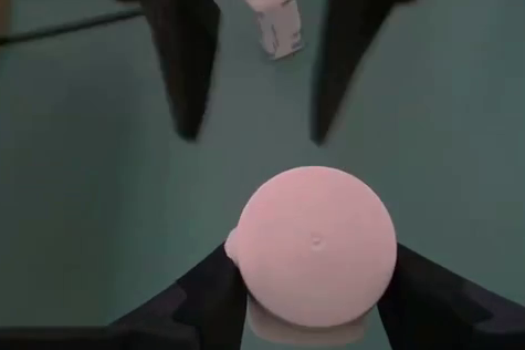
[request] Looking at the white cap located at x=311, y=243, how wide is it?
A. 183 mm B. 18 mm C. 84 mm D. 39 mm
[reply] D. 39 mm
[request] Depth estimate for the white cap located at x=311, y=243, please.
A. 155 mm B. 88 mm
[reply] B. 88 mm
